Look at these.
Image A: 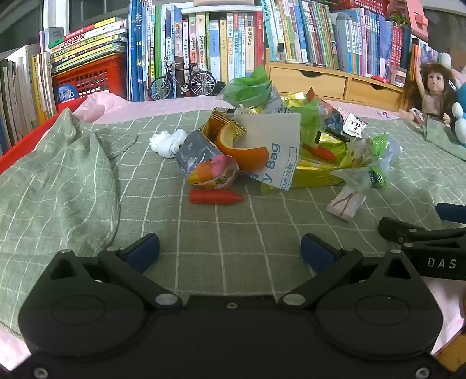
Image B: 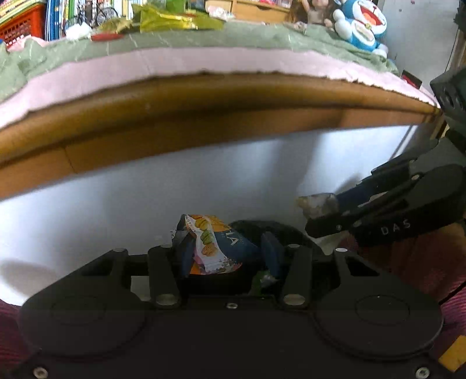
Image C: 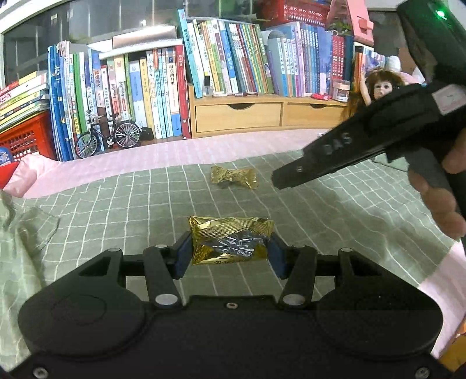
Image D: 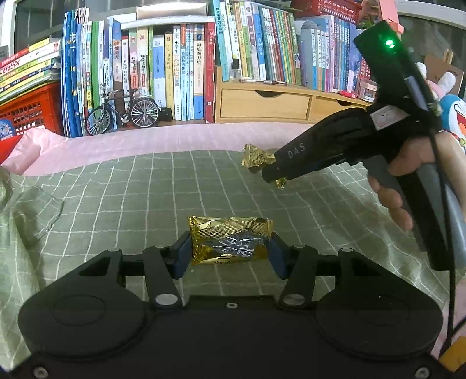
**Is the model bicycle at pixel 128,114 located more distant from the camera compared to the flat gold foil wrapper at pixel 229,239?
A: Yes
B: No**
A

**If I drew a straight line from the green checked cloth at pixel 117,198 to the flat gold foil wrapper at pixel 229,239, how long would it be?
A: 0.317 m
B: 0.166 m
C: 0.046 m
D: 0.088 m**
B

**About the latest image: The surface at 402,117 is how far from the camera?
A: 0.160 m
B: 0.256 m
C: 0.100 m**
C

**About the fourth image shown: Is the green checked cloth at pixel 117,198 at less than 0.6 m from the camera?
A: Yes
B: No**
A

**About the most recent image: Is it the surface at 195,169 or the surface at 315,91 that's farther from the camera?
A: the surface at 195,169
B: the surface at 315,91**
B

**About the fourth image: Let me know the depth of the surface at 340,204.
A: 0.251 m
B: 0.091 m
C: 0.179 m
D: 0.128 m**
A

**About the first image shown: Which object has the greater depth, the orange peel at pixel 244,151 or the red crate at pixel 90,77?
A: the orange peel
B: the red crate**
B

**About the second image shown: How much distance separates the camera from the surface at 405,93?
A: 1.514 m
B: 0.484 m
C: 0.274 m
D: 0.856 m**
C

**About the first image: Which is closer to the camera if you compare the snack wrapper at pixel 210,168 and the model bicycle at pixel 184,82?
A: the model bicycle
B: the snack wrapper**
B

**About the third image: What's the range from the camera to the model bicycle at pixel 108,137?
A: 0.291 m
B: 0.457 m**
B

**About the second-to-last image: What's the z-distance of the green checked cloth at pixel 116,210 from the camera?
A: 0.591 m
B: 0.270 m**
B

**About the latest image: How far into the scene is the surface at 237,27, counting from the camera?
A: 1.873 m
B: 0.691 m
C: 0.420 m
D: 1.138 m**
C

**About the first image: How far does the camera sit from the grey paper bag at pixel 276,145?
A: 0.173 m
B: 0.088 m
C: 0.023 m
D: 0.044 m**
A

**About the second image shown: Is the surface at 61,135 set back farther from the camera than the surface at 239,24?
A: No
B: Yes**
A

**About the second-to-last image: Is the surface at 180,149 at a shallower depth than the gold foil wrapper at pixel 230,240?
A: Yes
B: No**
B

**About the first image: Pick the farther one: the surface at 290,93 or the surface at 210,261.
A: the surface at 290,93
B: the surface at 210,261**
A

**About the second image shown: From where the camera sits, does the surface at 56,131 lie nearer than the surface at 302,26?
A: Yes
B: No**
A

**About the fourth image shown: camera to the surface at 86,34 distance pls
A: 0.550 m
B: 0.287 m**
B

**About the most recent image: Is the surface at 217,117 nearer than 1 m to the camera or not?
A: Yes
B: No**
A

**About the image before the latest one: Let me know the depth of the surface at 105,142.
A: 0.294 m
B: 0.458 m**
B

